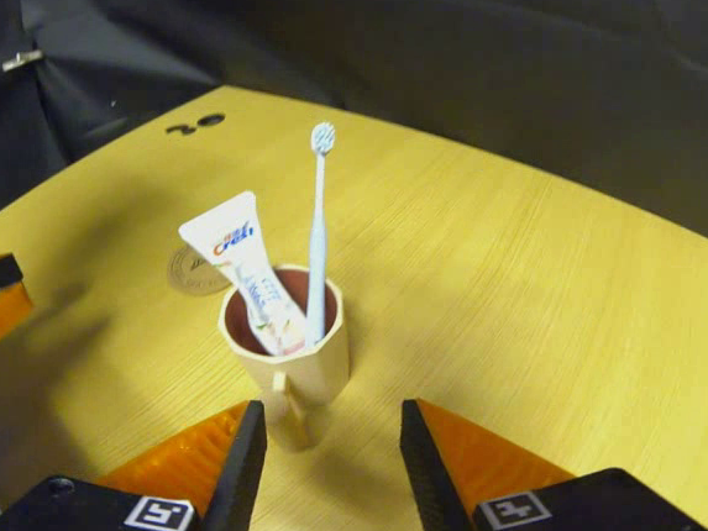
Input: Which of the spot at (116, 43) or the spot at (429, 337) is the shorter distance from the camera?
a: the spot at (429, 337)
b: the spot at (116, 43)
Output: a
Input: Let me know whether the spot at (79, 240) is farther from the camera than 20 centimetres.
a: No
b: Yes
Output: b
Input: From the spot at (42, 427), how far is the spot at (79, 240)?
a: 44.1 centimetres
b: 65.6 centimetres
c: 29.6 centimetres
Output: c
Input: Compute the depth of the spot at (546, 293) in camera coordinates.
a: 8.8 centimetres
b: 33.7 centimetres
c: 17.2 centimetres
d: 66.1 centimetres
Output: b
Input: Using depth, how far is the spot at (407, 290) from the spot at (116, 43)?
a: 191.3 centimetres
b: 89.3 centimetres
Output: b
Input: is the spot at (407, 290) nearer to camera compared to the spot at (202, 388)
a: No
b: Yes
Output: a
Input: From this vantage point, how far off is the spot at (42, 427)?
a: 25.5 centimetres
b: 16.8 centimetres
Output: a
